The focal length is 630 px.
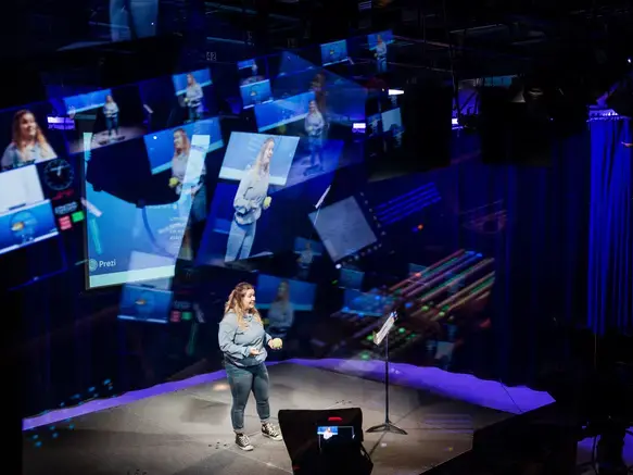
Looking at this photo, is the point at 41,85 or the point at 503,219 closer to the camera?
the point at 41,85

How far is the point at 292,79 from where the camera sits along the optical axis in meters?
6.50

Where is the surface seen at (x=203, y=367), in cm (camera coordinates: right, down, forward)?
(-129, 148, 712)

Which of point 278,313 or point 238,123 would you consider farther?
point 278,313

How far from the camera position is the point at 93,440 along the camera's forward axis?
5156 mm

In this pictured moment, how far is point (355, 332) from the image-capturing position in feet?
26.2

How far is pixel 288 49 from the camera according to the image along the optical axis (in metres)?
6.16

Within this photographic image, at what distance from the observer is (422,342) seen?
7840 mm

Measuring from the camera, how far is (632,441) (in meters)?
5.29

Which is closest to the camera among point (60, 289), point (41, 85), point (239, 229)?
point (41, 85)

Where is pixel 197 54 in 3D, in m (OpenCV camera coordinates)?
(-1.10, -1.68, 5.76)

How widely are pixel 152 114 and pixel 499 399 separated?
15.0 feet

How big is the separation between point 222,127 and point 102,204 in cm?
146

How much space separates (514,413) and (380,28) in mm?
3859

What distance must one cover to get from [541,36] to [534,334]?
10.7 ft

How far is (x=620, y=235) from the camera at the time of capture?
6.91 meters

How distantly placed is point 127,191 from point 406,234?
11.9 ft

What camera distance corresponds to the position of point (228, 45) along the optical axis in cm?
588

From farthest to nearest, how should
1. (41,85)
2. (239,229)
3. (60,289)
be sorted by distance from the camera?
(239,229)
(60,289)
(41,85)

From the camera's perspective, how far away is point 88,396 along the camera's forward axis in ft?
19.8

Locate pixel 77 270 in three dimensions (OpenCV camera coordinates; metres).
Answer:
(-2.17, 0.30, 5.65)

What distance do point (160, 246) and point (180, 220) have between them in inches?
13.6
